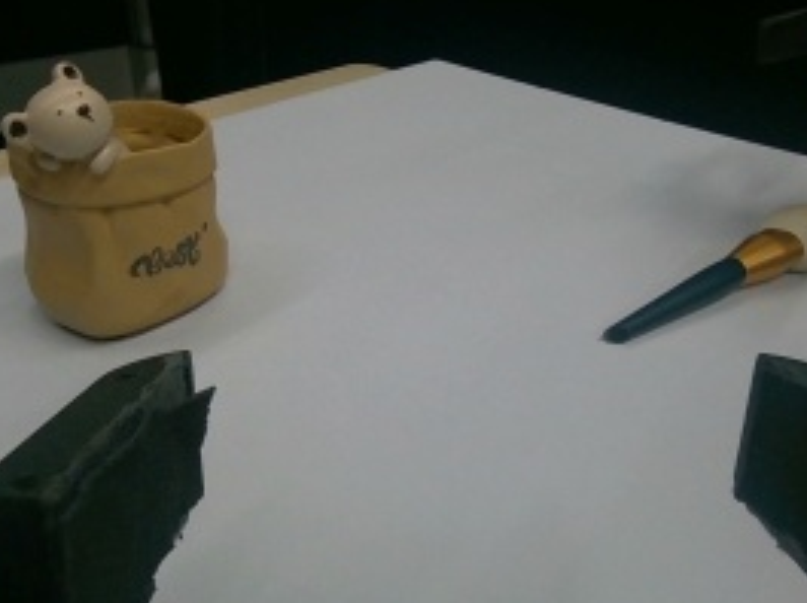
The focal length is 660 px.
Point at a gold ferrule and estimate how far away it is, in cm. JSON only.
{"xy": [771, 251], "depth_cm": 34.5}
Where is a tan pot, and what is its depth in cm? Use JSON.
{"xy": [126, 242], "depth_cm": 25.6}
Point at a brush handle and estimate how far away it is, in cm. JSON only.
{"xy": [717, 278], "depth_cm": 32.7}
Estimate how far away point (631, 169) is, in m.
0.484
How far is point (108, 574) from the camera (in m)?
0.072
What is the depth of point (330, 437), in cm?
24.3
